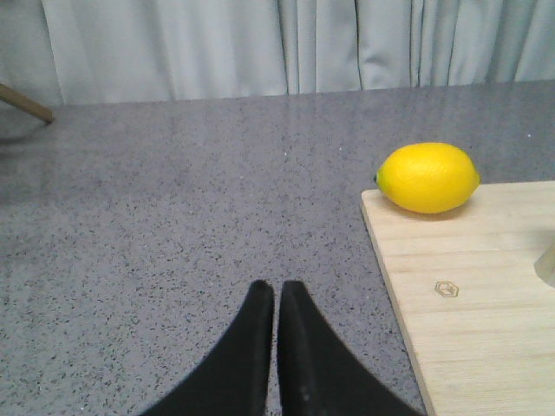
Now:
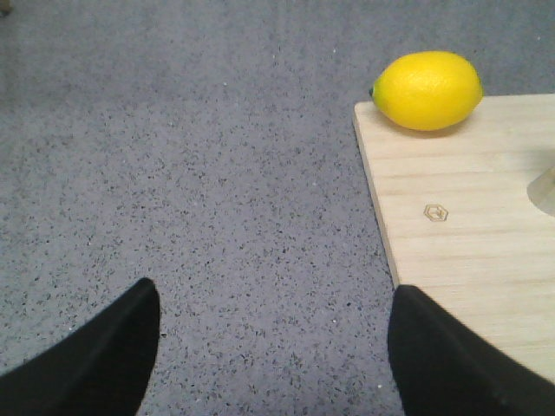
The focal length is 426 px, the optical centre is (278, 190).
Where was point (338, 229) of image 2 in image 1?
[351, 307]
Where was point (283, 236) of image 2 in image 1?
hidden
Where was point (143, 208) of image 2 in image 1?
[161, 289]
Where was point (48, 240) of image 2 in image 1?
[68, 320]
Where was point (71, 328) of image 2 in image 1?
[83, 407]
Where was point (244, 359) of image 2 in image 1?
out of view
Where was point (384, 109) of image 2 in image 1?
[388, 193]
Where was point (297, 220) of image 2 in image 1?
hidden
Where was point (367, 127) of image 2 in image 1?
[374, 212]
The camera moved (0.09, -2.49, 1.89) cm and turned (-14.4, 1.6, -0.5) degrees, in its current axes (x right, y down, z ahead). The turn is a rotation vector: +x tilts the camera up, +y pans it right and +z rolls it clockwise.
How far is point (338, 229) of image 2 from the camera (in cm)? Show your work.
In image 1: (351, 307)
Lens distortion: small
With the camera's turn undone = (351, 307) rotated by (14.4, -1.6, 0.5) degrees = (336, 197)
Shift in y = 197 - 229 = -32 px
Pixels from centre = 197 - 190 = 7 px
Depth = (focal length * move down - pixels from centre * move ahead) / shift = (426 * (-2.49) - 7 * 1.89) / (-32) = (-1060.74 - 13.23) / (-32) = -1073.97 / (-32) = 33.6 cm
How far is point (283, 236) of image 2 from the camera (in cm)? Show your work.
In image 1: hidden, so can't triangulate
Depth ≈ 33.3 cm
